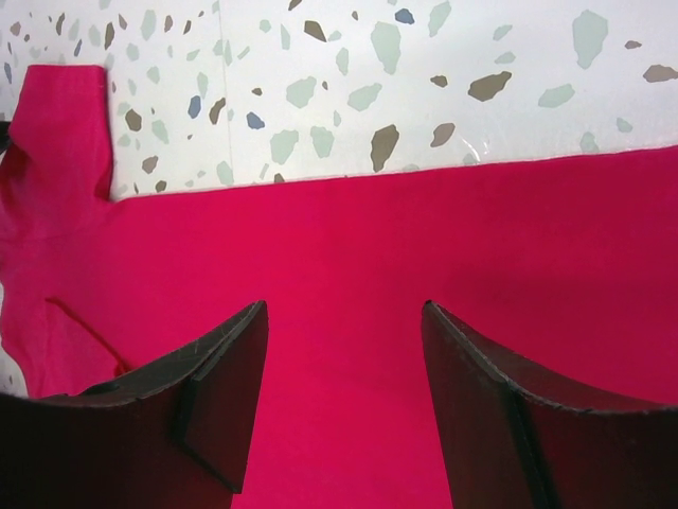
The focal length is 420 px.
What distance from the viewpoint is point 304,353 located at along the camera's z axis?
264 millimetres

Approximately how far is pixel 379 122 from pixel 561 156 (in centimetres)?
9.1

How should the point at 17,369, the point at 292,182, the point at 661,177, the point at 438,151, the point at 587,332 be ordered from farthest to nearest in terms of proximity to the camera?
the point at 17,369, the point at 292,182, the point at 438,151, the point at 587,332, the point at 661,177

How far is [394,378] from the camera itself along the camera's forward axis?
9.23 inches

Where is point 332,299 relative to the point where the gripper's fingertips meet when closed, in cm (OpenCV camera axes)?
(-0.8, 0.5, 10.0)

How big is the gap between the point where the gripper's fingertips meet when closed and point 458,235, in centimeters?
8.6

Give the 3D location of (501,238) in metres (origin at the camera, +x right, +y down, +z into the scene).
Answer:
(0.073, -0.011, 0.196)

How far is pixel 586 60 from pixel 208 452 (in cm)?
19.6

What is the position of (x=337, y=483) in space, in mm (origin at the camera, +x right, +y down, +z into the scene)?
(-6, 142, 265)

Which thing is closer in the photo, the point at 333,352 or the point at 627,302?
the point at 627,302

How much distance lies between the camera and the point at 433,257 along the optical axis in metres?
0.215

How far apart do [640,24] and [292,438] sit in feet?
0.933

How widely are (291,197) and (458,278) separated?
0.111 meters

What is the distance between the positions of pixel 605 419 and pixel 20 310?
564 mm

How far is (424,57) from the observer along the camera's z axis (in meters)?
0.204

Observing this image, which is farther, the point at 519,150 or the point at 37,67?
the point at 37,67

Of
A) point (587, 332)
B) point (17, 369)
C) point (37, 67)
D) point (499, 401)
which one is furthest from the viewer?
point (17, 369)

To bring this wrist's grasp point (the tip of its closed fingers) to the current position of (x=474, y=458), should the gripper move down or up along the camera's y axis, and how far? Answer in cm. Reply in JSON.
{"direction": "down", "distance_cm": 2.4}

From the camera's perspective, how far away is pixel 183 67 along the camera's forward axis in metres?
0.287

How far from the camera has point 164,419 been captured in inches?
2.60

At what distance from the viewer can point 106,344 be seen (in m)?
0.378

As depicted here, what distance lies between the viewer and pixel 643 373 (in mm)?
174

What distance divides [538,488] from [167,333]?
318 millimetres

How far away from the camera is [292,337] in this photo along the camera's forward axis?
0.876 ft

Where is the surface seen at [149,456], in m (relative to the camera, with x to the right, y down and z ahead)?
(-0.029, 0.029, 0.061)

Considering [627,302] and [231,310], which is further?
[231,310]

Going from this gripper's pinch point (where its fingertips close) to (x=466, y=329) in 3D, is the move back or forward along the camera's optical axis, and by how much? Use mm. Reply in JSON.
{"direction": "back", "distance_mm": 35}
